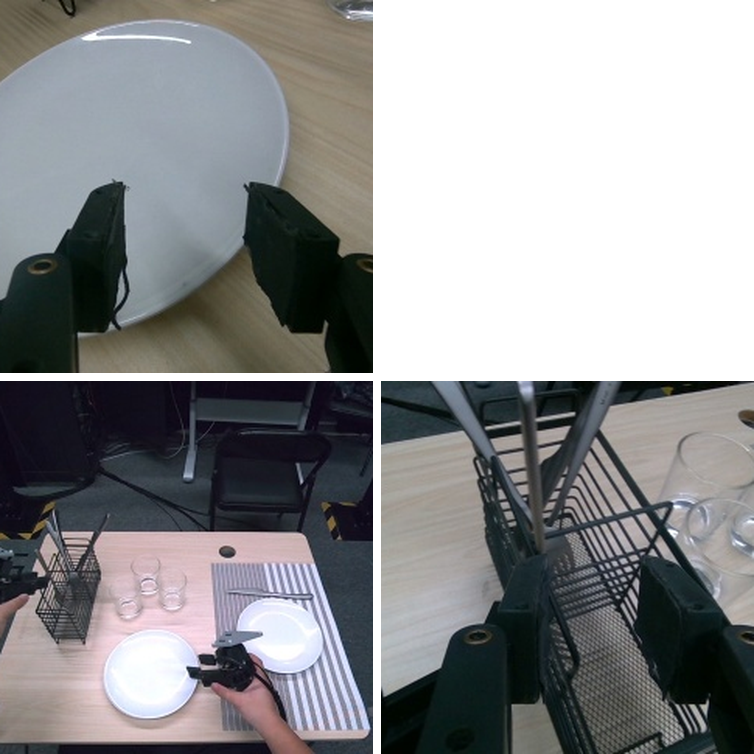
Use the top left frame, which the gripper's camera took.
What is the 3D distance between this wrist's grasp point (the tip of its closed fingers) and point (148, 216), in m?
0.058

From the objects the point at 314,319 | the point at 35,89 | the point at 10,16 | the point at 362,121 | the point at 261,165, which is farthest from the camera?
the point at 10,16

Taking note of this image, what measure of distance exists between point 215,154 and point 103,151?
6.7cm

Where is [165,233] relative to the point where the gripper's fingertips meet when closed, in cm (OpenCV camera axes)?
(-0.9, 1.4, 4.6)

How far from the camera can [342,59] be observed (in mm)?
204

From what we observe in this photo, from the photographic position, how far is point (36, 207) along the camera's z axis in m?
0.183

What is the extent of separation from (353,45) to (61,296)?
0.714 ft

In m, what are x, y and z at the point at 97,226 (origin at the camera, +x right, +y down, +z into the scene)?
(-0.021, 0.009, 0.076)

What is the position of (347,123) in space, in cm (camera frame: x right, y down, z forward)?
(8.2, -3.2, 18.0)

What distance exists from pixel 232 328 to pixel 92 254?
8.9 centimetres

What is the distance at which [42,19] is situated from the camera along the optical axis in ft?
1.015

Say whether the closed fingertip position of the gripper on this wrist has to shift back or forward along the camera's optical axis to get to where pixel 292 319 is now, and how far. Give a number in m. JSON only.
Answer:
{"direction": "back", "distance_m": 0.037}

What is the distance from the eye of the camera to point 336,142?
0.575ft

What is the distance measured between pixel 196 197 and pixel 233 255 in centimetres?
4.4

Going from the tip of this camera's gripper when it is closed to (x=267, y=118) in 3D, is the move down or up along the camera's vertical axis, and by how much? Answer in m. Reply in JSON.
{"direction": "up", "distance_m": 0.041}

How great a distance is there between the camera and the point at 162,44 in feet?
0.724

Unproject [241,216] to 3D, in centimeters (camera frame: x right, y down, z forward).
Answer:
(2.2, 1.3, 14.2)

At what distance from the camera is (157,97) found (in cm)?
21.0

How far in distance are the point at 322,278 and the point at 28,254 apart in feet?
0.472

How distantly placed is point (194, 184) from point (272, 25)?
0.445ft

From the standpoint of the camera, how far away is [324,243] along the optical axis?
7.1cm

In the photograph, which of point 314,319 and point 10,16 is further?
point 10,16

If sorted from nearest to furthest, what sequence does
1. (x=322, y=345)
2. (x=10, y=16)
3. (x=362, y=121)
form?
(x=322, y=345), (x=362, y=121), (x=10, y=16)

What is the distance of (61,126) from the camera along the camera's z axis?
0.701ft

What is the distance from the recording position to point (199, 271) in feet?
0.422

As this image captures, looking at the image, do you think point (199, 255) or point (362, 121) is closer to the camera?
point (199, 255)

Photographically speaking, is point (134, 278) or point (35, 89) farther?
point (35, 89)
